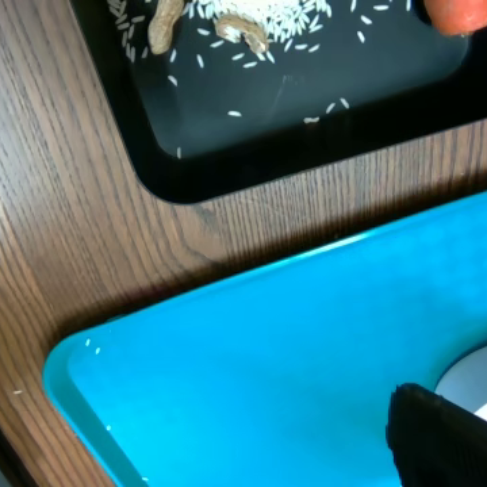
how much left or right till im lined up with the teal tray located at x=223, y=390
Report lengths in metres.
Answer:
0.032 right
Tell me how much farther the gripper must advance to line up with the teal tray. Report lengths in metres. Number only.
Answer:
0.178
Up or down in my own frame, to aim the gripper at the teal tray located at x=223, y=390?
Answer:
down
